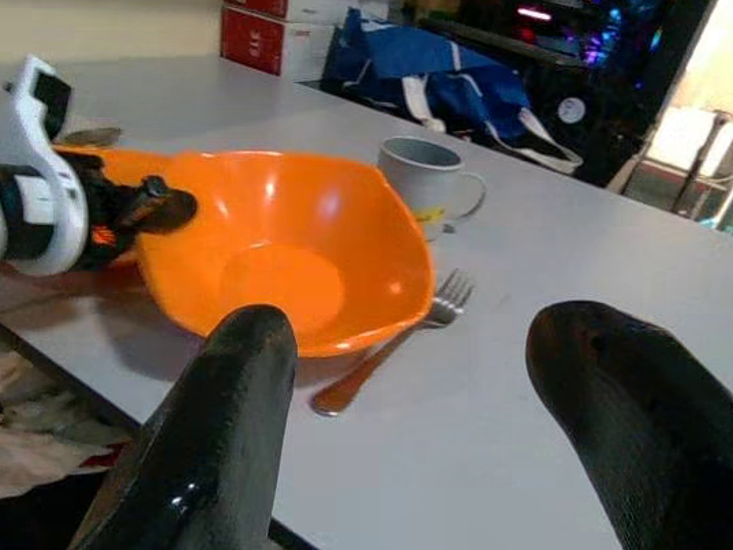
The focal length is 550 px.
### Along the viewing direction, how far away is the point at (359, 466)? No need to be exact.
0.28 metres

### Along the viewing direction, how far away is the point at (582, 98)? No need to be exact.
1.02 metres

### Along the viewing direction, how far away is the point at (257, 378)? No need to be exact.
0.08 metres

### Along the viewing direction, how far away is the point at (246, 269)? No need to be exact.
0.40 metres

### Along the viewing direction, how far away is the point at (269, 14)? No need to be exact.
0.98 metres

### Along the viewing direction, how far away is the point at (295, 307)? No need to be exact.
0.38 metres

